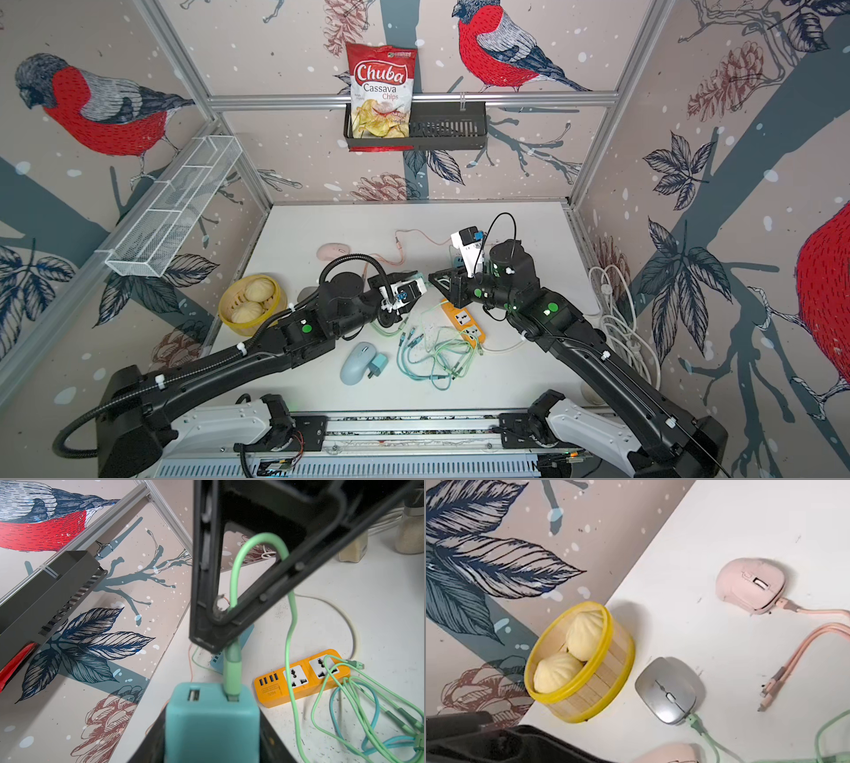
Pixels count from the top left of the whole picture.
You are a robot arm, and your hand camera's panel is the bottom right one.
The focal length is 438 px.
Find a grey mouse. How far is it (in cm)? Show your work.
Position in the image: (666, 691)
Edges: (649, 708), (684, 674)
Span in the image = √((684 − 649)² + (708 − 674)²) = 49 px
Physical span ≈ 5.8 cm
Depth = focal length × physical span ÷ span in the image = 438 × 5.8 ÷ 49 = 51.8 cm
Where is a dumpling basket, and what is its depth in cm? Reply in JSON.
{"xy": [605, 680], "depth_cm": 60.3}
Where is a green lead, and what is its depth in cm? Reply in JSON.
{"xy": [716, 746], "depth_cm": 48.0}
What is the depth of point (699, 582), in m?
0.64
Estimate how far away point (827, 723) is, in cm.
40.3
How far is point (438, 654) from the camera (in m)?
0.69
